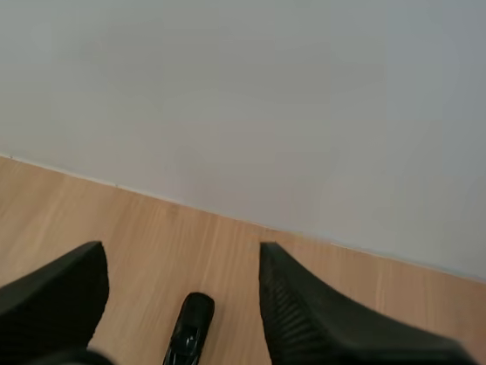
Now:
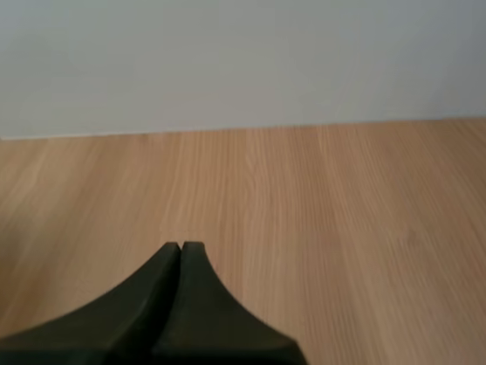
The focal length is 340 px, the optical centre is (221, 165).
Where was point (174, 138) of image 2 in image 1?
[208, 219]
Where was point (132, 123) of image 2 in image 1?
[163, 188]
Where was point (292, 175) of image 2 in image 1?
hidden
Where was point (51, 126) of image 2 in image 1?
[71, 163]
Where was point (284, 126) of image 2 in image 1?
[341, 240]
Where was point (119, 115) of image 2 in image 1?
[150, 178]
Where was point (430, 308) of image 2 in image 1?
out of view
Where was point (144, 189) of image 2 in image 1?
[163, 294]
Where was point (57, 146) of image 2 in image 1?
[73, 189]
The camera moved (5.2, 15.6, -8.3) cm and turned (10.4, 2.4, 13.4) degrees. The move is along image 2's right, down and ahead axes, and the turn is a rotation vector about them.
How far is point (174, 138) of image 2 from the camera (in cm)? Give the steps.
Match in image 1: (208, 219)
Lens distortion: small
Without the rotation = (208, 219) rotated by (-10.4, -2.4, -13.4) degrees = (214, 288)
Parallax in y = 288 - 138 = 150 px
Pixels from centre = 288 - 165 = 123 px
Depth = (focal length · move down - pixels from centre · move ahead) / parallax = (340 · 15.6 - 123 · (-8.3)) / 150 = (5304 - (-1020.9)) / 150 = 6324.9 / 150 = 42.2 cm
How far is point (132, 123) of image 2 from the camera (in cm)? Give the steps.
Match in image 1: (163, 188)
Lens distortion: small
Without the rotation = (163, 188) rotated by (-10.4, -2.4, -13.4) degrees = (161, 267)
Parallax in y = 267 - 123 = 144 px
Pixels from centre = 267 - 165 = 102 px
Depth = (focal length · move down - pixels from centre · move ahead) / parallax = (340 · 15.6 - 102 · (-8.3)) / 144 = (5304 - (-846.6)) / 144 = 6150.6 / 144 = 42.7 cm
